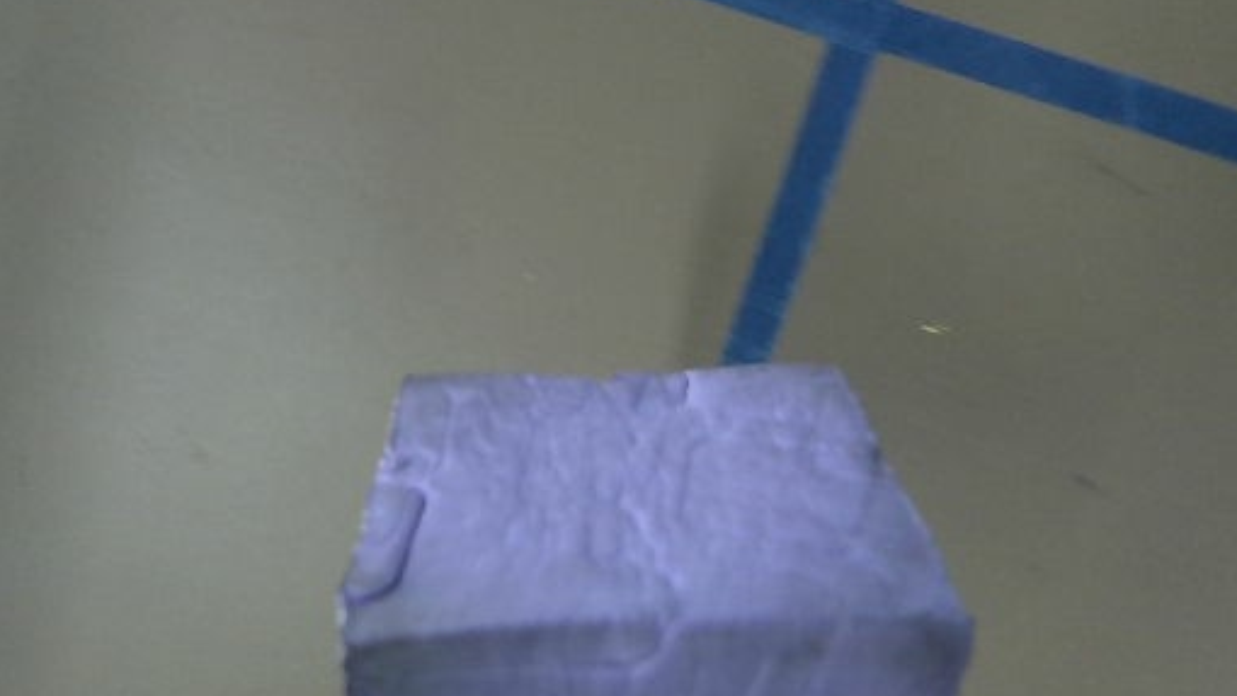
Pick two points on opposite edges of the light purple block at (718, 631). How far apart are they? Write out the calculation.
True size ≈ 6.7 cm
Opposite edges: (343, 631), (971, 631)
Size in the image = 971 - 343 = 628 px
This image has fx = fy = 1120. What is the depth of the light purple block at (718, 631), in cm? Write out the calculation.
Distance from the camera = focal length * true size / size in the image = 1120 * 6.7 / 628 = 11.9 cm
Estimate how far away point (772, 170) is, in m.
0.233
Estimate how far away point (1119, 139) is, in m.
0.224
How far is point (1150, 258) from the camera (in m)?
0.228
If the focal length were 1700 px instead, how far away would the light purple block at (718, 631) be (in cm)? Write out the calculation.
Distance from the camera = focal length * true size / size in the image = 1700 * 6.7 / 628 = 18.1 cm
